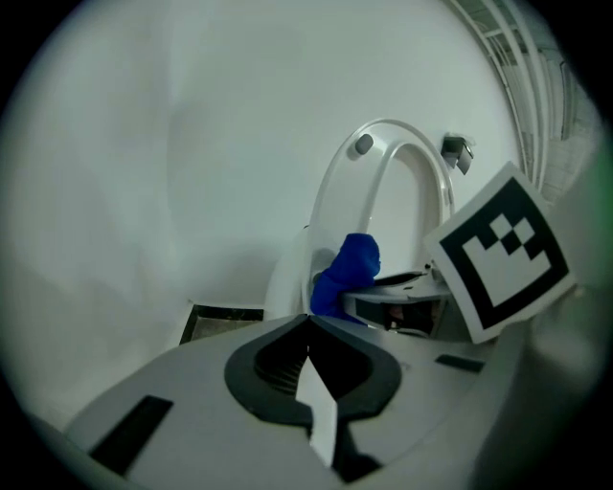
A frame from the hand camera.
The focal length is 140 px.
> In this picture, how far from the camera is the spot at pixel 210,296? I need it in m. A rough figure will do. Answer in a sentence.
Measured from the camera, the spot at pixel 210,296 is 0.54 m away.
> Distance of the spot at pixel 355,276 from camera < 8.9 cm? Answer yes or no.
no
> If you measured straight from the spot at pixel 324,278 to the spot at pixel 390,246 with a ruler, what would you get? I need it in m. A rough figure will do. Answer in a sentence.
The distance from the spot at pixel 324,278 to the spot at pixel 390,246 is 0.16 m.
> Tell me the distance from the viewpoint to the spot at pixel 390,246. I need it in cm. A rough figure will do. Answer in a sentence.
Seen from the camera, the spot at pixel 390,246 lies at a depth of 24 cm.
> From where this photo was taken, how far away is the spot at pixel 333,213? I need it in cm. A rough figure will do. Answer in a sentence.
The distance from the camera to the spot at pixel 333,213 is 18 cm.
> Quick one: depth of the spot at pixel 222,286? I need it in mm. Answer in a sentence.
Seen from the camera, the spot at pixel 222,286 lies at a depth of 535 mm.
